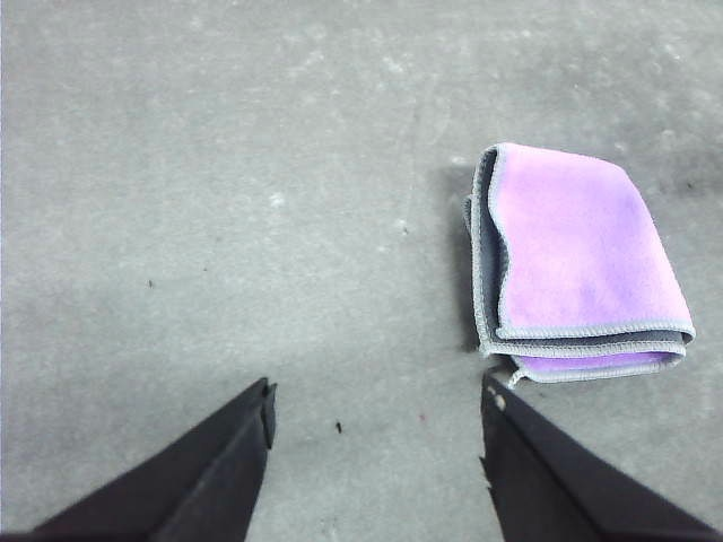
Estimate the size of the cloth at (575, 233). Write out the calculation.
Real size ~ 13.1 cm
Edge pixels: (568, 154), (589, 378)
Apparent size = sqrt((589 - 568)**2 + (378 - 154)**2) = 225 px
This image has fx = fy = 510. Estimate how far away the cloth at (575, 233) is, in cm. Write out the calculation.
Distance from the camera = focal length * real size / apparent size = 510 * 13.1 / 225 = 29.7 cm
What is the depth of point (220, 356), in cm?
26.5
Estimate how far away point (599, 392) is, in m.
0.291
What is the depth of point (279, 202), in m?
0.311
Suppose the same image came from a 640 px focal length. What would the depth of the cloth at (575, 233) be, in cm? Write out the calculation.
Distance from the camera = focal length * real size / apparent size = 640 * 13.1 / 225 = 37.3 cm
